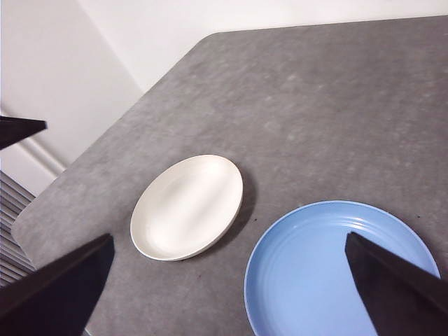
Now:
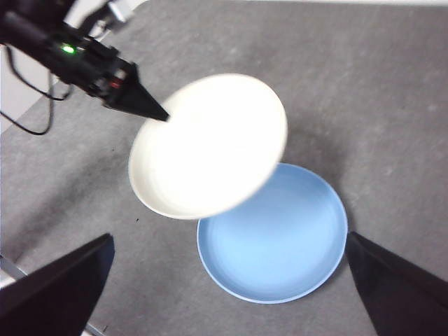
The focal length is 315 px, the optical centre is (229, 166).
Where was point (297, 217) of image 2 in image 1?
hidden
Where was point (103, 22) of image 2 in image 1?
moved
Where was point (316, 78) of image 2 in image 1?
[389, 101]
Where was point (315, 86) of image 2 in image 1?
[388, 110]
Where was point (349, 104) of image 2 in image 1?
[434, 130]
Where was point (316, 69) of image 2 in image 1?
[389, 91]
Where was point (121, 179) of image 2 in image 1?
hidden
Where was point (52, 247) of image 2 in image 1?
hidden
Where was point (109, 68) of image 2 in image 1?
moved
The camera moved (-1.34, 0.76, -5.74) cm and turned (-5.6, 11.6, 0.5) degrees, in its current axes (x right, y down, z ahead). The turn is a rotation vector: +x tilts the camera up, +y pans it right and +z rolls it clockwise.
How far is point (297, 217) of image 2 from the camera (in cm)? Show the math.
Match in image 1: hidden, so can't triangulate
Depth ≈ 44.2 cm
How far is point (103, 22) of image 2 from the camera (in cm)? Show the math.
Match in image 1: it moved, so can't triangulate
Depth ≈ 38.0 cm
